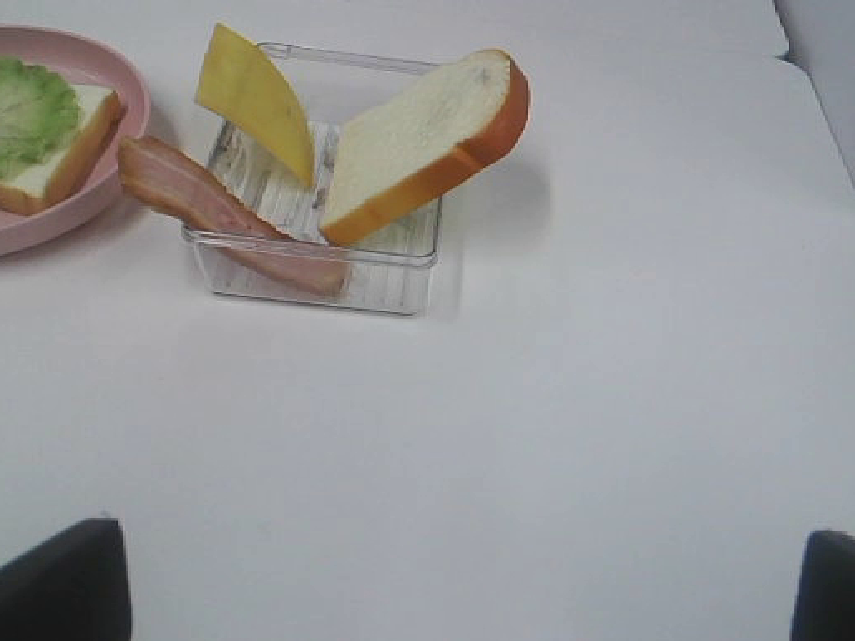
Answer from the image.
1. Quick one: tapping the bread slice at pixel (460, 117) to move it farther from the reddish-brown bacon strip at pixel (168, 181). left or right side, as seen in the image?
left
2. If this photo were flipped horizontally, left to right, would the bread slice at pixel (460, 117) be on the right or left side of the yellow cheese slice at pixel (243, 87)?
left
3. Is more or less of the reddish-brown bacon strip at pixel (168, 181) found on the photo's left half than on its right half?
more
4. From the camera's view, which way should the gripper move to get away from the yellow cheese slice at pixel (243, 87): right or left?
right
